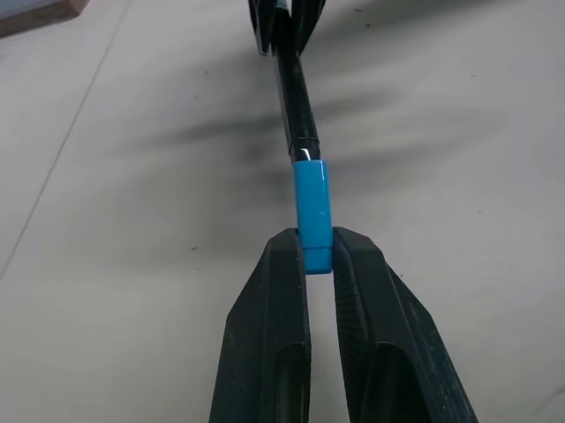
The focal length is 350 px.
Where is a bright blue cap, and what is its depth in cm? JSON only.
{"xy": [313, 211], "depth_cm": 10.0}
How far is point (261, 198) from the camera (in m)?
0.176
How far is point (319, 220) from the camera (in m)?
0.099
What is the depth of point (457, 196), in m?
0.149
